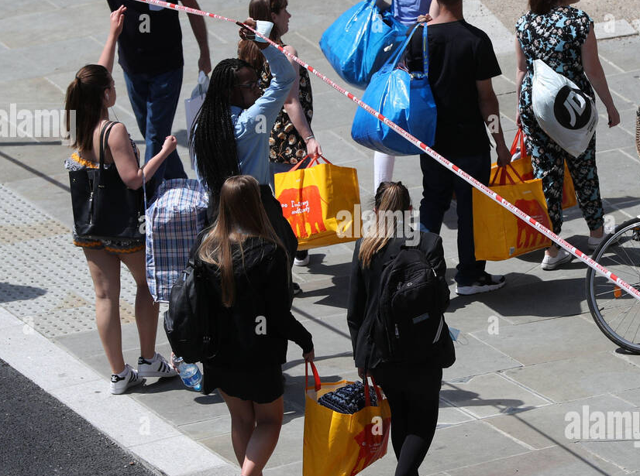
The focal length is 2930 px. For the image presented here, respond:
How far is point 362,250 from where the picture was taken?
478 inches

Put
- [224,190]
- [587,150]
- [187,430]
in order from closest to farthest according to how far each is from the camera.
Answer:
[224,190] < [187,430] < [587,150]

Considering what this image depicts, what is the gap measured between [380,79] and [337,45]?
1.85m

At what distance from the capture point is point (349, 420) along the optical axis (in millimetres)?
12127

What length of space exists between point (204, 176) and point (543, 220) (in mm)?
3186

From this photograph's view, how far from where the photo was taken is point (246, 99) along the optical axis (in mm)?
14141

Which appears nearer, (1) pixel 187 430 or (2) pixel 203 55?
(1) pixel 187 430

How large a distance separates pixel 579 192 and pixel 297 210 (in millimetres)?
2134

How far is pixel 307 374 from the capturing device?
1244 cm

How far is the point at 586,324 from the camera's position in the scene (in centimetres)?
1649

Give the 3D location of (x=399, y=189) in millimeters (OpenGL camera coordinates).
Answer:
(330, 203, -12178)

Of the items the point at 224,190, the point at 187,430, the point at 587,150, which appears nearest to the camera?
the point at 224,190

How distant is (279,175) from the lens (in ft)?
56.0

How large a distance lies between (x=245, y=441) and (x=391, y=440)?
702 millimetres

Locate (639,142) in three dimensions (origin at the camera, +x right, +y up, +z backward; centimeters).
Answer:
(186, 56, -1700)

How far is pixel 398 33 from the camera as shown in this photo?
60.1 feet

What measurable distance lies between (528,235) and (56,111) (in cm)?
737

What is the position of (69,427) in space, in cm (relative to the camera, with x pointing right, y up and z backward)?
(-126, -95, -1472)

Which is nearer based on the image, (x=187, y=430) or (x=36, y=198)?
(x=187, y=430)

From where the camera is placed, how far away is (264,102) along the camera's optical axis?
14.6m

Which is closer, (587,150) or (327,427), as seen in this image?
(327,427)

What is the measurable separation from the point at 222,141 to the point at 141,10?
15.1 feet

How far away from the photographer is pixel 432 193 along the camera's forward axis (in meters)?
17.2
